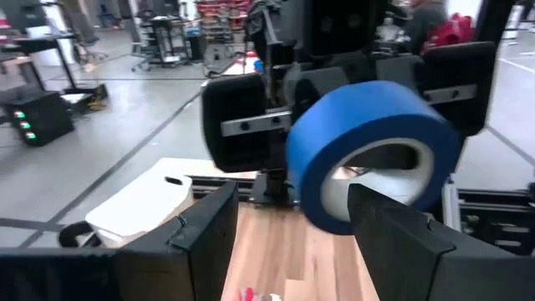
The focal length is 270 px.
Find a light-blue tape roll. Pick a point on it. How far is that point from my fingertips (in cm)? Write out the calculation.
Where the fingertips would meet: at (294, 200), depth ≈ 11.0 cm
Light-blue tape roll: at (370, 115), depth ≈ 8.8 cm
Ahead = object depth - fingertip depth = 8.8 - 11.0 = -2.2 cm
Right of the fingertips ≈ 2.3 cm
Down from the fingertips ≈ -3.1 cm
Total distance = √(ahead² + right² + down²) = √((-2.2)² + 2.3² + (-3.1)²) = 4.4 cm
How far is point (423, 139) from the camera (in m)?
0.093
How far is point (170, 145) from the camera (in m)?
3.117
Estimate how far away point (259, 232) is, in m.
0.615
